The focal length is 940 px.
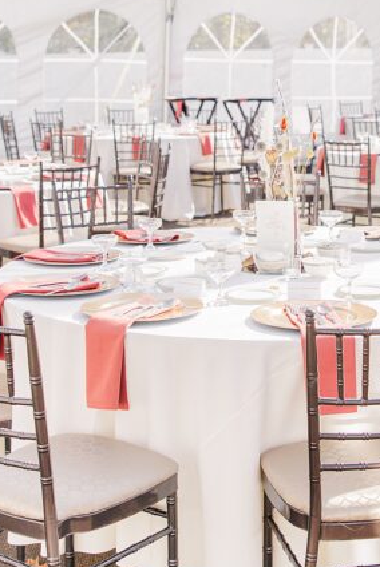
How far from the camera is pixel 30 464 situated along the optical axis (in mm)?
2533

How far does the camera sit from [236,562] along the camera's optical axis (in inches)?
112

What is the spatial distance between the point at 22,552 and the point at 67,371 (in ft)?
2.63

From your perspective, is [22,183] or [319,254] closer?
[319,254]

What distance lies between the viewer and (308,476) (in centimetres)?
259

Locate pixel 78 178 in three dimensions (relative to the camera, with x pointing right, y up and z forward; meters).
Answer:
(-0.74, 0.71, 6.38)

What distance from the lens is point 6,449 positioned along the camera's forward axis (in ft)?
11.6

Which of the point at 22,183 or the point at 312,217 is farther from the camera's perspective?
the point at 22,183

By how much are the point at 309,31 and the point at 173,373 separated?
42.4 ft

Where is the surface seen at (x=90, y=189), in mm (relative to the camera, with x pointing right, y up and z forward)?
(-561, 541, 5420)

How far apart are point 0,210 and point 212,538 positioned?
3657 millimetres

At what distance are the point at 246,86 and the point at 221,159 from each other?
540cm

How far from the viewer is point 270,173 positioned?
3600 mm

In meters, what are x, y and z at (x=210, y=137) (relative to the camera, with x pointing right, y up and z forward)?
(0.22, 1.59, 10.17)

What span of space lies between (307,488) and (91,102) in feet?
39.6

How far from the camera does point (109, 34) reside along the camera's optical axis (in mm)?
13833

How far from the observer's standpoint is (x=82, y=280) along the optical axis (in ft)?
11.2

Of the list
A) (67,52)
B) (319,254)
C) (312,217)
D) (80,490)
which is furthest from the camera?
(67,52)

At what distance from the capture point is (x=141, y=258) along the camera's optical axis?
359 centimetres

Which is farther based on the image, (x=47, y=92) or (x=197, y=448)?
(x=47, y=92)

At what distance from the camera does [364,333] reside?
2307 mm

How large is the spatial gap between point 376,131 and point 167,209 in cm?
288

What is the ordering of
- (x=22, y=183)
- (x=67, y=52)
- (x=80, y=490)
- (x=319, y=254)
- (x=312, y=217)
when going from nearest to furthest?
1. (x=80, y=490)
2. (x=319, y=254)
3. (x=312, y=217)
4. (x=22, y=183)
5. (x=67, y=52)
